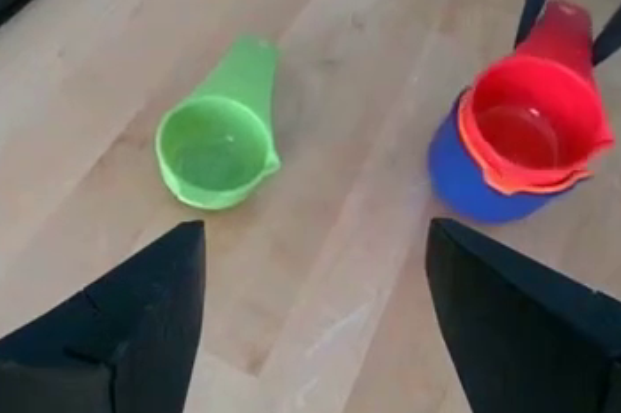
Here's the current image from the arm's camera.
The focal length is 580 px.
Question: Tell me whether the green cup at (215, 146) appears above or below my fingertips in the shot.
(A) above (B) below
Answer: A

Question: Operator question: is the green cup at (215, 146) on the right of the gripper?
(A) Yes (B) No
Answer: B

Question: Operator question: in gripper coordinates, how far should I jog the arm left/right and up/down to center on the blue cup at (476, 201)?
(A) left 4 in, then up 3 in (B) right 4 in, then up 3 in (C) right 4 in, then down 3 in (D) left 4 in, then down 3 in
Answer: C

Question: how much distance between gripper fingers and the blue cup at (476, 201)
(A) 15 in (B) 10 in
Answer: B

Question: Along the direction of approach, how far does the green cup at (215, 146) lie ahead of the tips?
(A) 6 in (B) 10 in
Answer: B

